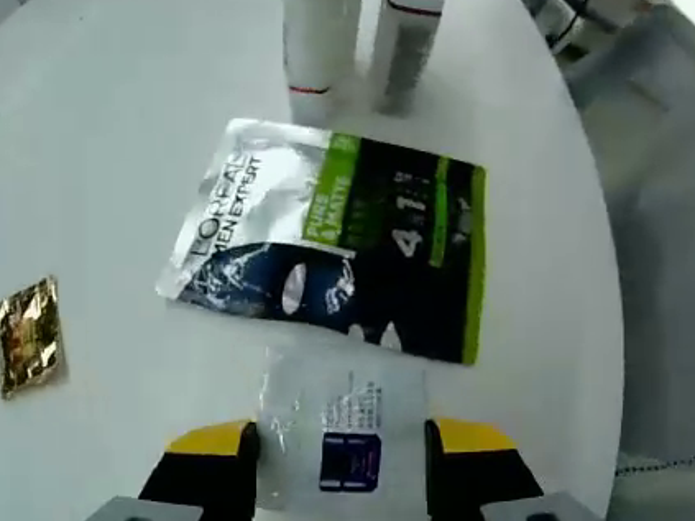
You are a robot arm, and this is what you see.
**Question:** Seen from the camera, which is farther off, point (416, 171) or point (408, 515)?
**Answer:** My answer is point (416, 171).

**Question:** Along the viewing direction, how far away is point (229, 129)? I need it in cm.
**Answer:** It's 19.8 cm away.

**Question:** Work out whether point (429, 50) or point (480, 183) is the more distant one.
**Answer:** Looks like point (480, 183).

**Question:** need distance point (474, 73) to point (480, 183)
I need it in cm.
**Answer:** Roughly 12.8 cm in a straight line.

**Question:** Camera distance of point (474, 354)? I need it in cm.
**Answer:** The camera is 15.6 cm from point (474, 354).

**Question:** Is the camera more than 10 cm away from point (474, 73)?
**Answer:** yep

